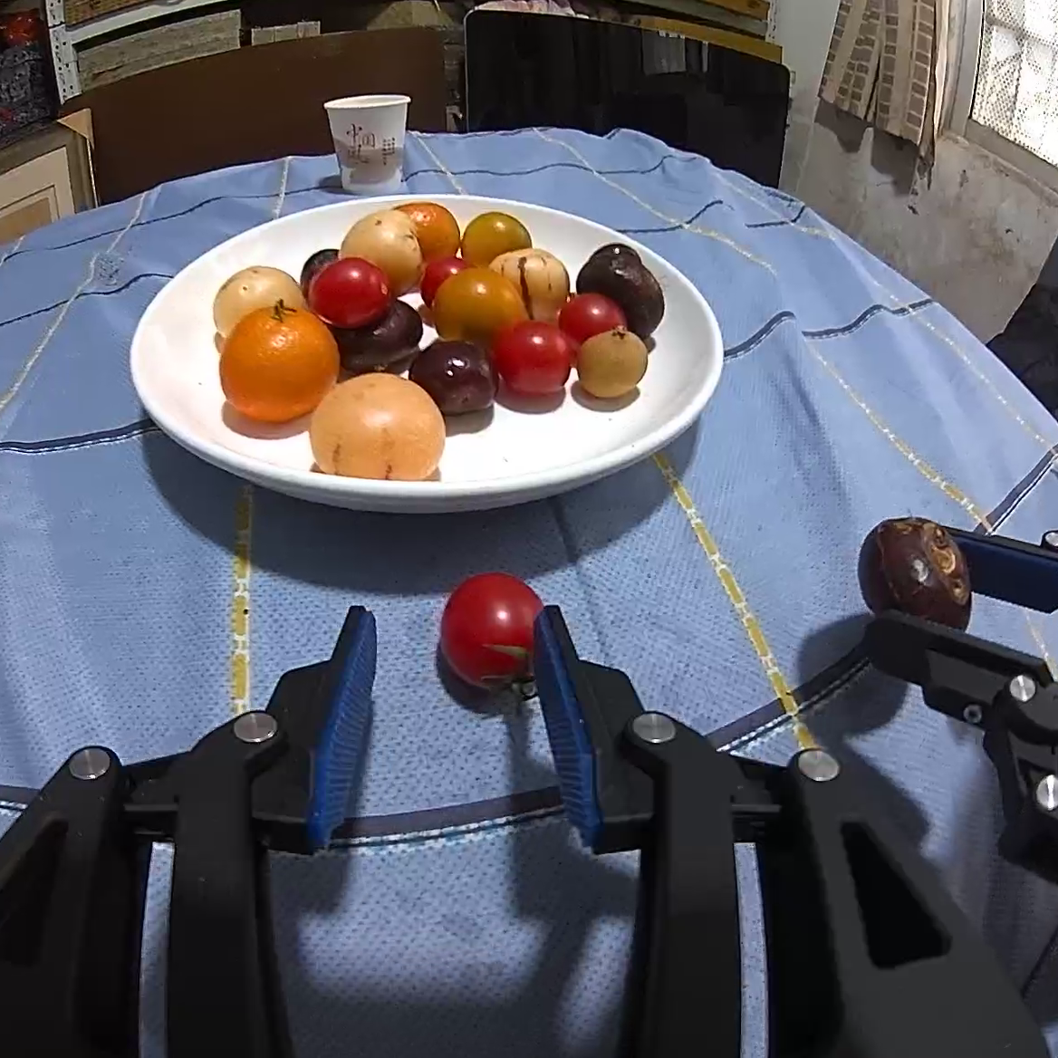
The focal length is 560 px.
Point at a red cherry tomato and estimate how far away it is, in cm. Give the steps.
Pixel: (490, 639)
Edge pixels: (479, 688), (498, 572)
Size in the image = √((498 − 479)² + (688 − 572)²) = 118 px
Physical size ≈ 3.0 cm
Distance from the camera = focal length × physical size / size in the image = 560 × 3.0 / 118 = 14.2 cm
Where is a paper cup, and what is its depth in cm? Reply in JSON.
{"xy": [368, 139], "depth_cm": 39.0}
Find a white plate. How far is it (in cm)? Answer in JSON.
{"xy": [683, 361], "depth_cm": 21.5}
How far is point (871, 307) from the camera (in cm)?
29.9
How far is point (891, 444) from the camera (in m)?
0.22
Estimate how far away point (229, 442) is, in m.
0.19
